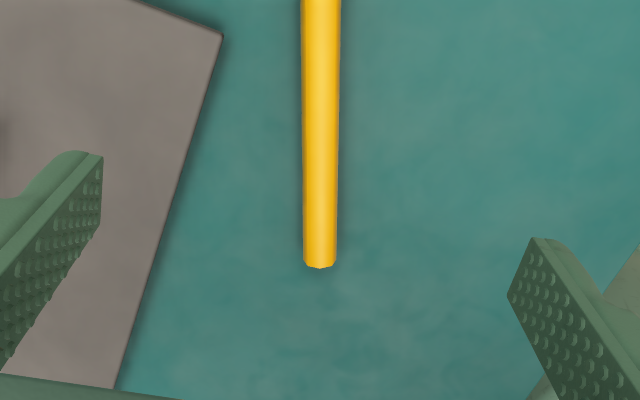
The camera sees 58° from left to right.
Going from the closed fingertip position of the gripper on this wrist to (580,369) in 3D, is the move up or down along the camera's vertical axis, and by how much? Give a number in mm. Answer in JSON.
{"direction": "down", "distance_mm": 28}

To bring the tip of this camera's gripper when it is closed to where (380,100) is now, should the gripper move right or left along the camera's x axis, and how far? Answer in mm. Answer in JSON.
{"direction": "right", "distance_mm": 30}

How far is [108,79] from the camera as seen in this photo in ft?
0.885

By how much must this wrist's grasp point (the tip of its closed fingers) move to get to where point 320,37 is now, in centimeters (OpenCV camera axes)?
(0.1, -7.9, 10.2)

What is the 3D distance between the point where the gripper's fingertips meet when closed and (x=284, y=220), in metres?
0.164

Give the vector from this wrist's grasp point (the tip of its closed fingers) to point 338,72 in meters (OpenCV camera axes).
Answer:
(0.009, -0.067, 0.116)

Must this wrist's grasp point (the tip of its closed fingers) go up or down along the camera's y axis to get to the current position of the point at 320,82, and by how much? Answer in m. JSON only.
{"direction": "up", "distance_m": 0.061}

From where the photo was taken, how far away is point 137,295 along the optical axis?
0.324 m

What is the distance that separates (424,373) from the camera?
1.195 feet

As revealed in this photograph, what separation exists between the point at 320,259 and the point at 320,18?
0.122 m

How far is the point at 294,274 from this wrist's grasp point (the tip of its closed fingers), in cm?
18.2

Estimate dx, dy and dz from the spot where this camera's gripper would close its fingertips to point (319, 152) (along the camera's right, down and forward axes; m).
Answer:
(0.000, -0.031, 0.126)

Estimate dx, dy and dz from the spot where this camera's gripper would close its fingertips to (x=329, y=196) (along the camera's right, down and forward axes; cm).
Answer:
(0.5, -1.0, 13.9)

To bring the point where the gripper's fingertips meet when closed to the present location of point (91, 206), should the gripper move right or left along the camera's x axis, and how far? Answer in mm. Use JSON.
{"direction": "left", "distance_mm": 54}

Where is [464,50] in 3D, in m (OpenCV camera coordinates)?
(0.069, -0.071, 0.276)

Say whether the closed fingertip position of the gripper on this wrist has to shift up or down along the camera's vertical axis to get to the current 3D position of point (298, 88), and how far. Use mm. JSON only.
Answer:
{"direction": "up", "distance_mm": 62}

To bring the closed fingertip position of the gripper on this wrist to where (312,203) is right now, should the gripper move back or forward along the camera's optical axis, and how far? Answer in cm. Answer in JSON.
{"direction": "forward", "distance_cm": 14.0}

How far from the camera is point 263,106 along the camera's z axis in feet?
0.941
